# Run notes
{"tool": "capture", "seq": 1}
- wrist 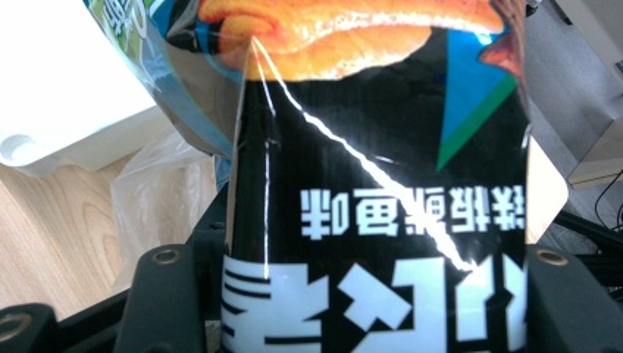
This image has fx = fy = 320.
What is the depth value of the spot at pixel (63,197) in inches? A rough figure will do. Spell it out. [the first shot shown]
Nine inches
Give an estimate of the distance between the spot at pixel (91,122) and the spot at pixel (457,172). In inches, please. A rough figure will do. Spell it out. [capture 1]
Eight inches
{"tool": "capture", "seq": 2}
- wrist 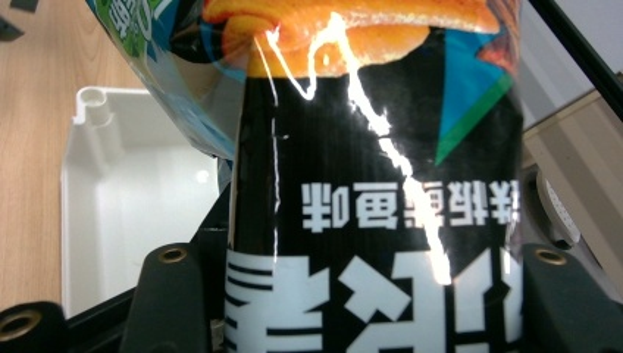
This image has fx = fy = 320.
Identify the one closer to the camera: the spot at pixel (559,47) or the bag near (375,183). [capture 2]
The bag near (375,183)
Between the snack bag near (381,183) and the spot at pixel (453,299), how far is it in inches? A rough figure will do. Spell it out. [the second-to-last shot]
One inch
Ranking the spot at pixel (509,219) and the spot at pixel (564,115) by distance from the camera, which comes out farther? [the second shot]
The spot at pixel (564,115)
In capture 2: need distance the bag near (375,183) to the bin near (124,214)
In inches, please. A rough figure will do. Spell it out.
Eleven inches
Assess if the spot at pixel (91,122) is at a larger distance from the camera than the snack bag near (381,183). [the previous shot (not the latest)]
Yes
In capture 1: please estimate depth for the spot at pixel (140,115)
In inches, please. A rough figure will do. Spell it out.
Eight inches
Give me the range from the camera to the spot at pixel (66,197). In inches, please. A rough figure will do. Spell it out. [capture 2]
Ten inches
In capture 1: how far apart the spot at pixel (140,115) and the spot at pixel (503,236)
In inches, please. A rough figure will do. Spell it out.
Eight inches
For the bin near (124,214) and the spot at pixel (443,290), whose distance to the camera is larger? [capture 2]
The bin near (124,214)
